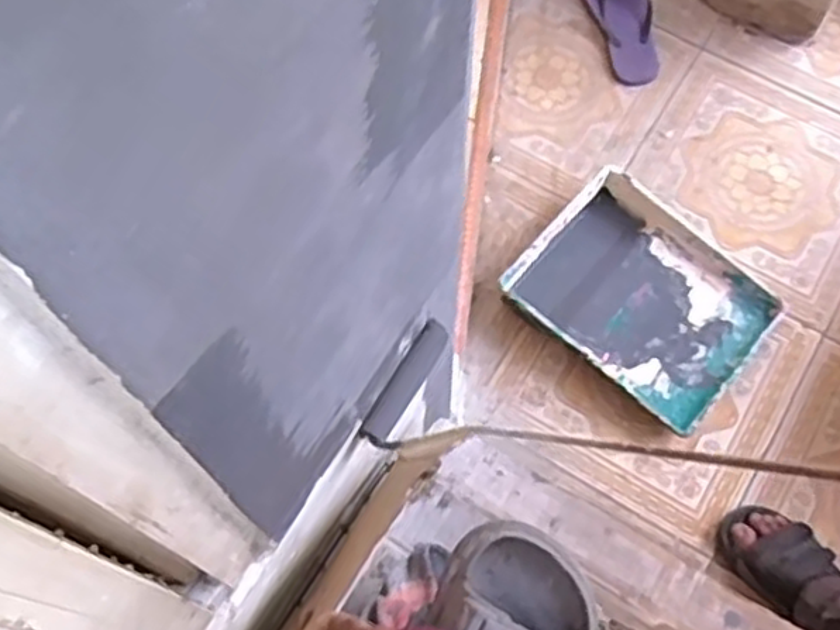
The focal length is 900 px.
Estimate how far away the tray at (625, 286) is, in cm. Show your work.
Edges: (549, 224), (737, 374)
Physical size ≈ 36.5 cm
Apparent size = √((737 - 549)² + (374 - 224)²) = 241 px
Depth = focal length × physical size / apparent size = 900 × 36.5 / 241 = 136.3 cm
